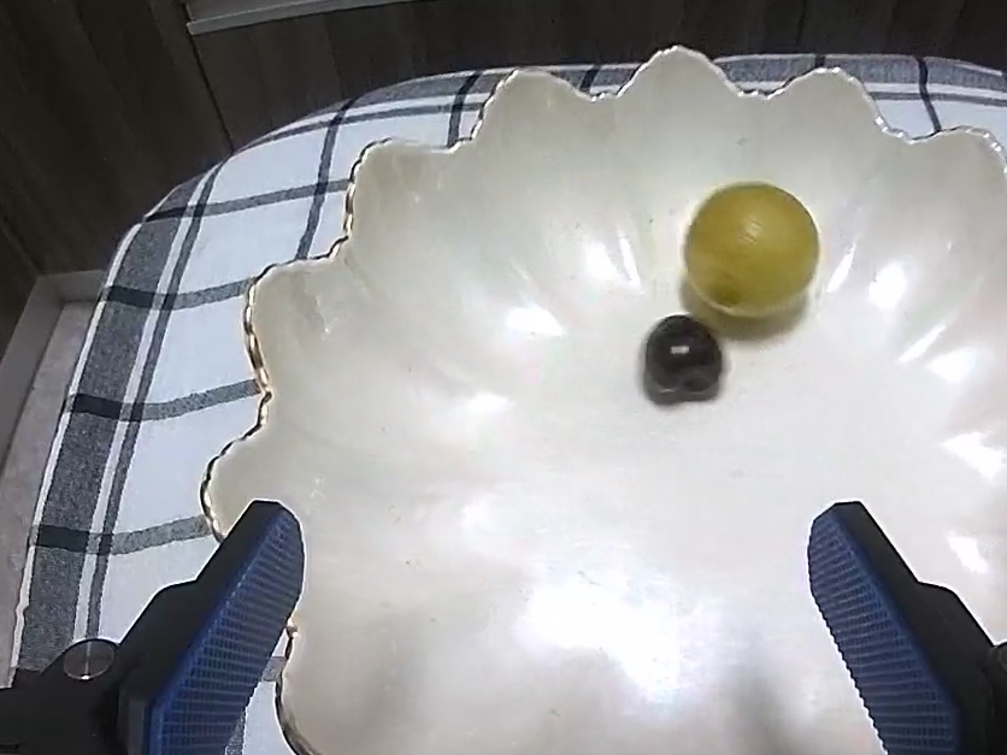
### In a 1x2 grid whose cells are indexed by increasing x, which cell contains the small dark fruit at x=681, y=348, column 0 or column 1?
column 1

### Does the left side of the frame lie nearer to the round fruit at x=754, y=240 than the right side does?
no

